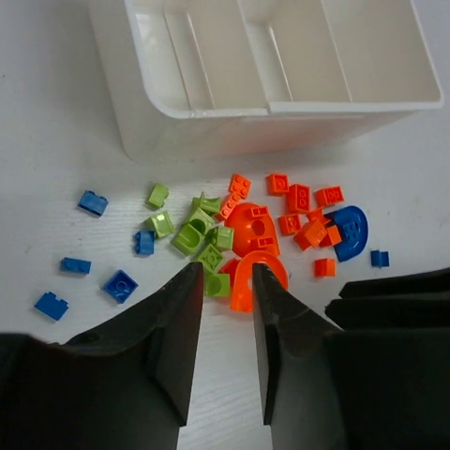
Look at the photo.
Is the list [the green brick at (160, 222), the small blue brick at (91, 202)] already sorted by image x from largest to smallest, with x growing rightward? yes
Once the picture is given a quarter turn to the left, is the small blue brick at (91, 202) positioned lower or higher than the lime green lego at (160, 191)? lower
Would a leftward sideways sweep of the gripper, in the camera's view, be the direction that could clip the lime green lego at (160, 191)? yes
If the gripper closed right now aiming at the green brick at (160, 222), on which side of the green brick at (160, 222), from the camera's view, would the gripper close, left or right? right
